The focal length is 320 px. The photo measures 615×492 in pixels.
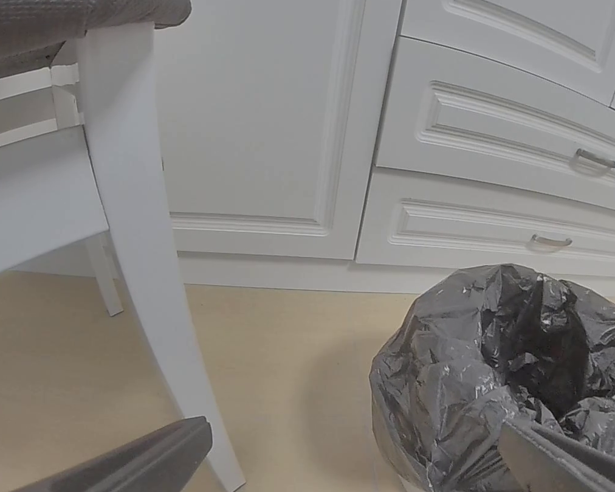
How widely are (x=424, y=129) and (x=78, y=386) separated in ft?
2.082

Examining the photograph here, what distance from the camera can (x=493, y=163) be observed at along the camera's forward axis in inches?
17.21

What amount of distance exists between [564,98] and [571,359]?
15.38 inches

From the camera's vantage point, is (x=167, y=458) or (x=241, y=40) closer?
(x=167, y=458)

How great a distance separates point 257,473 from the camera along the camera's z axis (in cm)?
32.8

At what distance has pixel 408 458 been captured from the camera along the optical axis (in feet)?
0.615

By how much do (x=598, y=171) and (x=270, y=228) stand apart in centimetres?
60.7

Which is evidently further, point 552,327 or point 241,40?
point 241,40

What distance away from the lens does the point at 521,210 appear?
492 mm

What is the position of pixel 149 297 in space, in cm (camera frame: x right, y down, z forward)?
(-7.5, 2.3, 14.2)

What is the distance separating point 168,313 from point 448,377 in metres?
0.178

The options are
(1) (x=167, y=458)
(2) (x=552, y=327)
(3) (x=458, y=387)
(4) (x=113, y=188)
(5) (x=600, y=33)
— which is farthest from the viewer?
(5) (x=600, y=33)

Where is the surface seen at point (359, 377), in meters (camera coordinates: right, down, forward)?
(0.076, 0.201, 0.454)

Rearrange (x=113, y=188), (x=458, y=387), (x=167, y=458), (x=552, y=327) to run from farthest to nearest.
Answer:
(x=552, y=327) → (x=458, y=387) → (x=113, y=188) → (x=167, y=458)

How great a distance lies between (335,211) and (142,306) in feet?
1.287

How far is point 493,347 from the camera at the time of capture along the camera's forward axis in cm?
31.9

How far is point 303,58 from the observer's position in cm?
37.8

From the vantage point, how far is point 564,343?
0.260m

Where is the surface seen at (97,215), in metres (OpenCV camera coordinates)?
(-0.078, -0.012, 0.108)

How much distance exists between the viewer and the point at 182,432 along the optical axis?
8.0 centimetres

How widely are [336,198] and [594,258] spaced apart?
630mm

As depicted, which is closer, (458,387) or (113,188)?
(113,188)

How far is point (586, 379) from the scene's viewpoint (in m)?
0.221
